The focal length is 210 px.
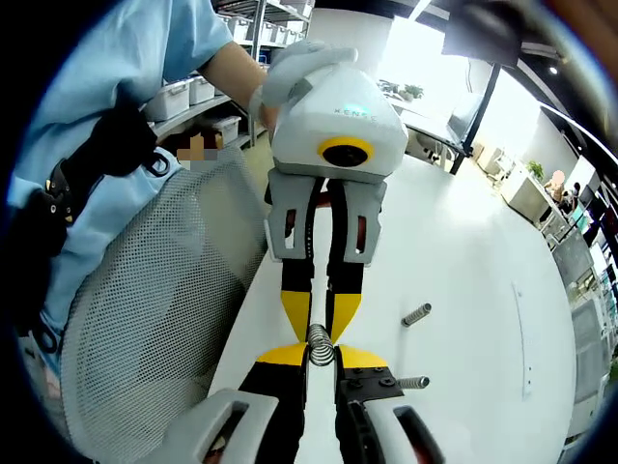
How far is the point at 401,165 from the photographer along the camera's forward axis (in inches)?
22.22

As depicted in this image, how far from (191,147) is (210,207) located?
1549mm

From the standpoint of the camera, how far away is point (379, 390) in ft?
0.206

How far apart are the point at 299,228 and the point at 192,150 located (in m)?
1.727

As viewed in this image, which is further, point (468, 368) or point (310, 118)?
point (468, 368)

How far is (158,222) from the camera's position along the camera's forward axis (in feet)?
0.596

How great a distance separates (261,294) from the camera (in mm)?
264

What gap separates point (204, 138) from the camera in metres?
1.551

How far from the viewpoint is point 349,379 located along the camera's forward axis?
0.073 m

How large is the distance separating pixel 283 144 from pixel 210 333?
0.849 ft

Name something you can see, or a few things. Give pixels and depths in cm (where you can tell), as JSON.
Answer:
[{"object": "spring", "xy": [319, 342], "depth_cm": 12.0}, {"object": "mesh chair", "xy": [146, 320]}]

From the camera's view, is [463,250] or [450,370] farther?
[463,250]

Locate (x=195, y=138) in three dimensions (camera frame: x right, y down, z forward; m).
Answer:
(-1.005, -0.881, 1.311)

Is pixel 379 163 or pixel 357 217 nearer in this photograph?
pixel 379 163

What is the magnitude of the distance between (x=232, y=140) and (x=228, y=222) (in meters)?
1.950

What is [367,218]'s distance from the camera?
143mm

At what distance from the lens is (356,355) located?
0.314ft

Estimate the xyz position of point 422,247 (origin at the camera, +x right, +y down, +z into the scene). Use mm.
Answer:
(202, 5, 359)
